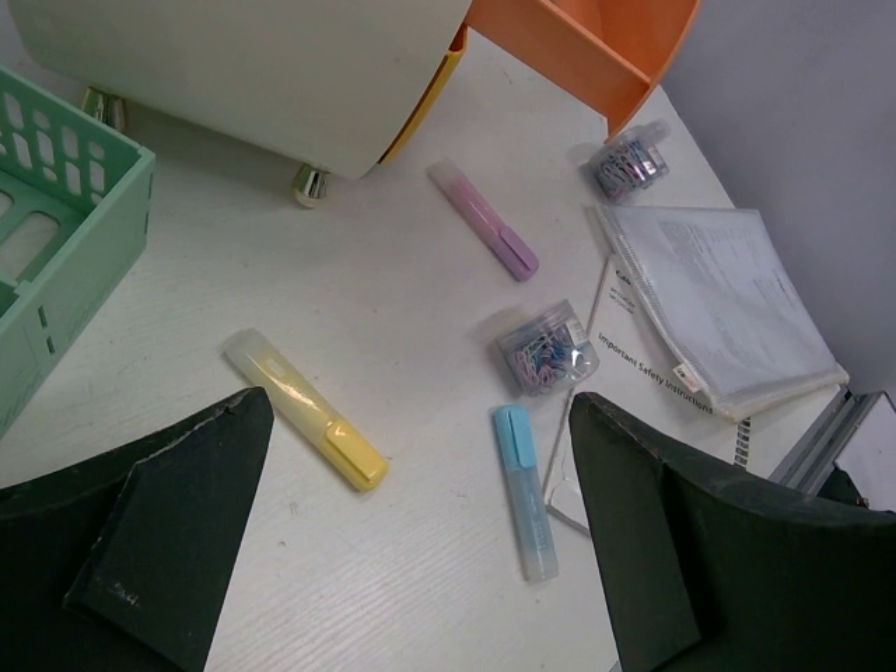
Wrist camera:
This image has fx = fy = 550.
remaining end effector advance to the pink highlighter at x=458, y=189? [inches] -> 11.4 inches
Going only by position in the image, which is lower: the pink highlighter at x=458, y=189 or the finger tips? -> The finger tips
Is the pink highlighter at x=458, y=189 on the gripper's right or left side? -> Right
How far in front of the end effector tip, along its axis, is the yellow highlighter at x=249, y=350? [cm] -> 11.3 centimetres
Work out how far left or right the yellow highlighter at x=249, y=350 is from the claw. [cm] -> 10.3 centimetres to the left
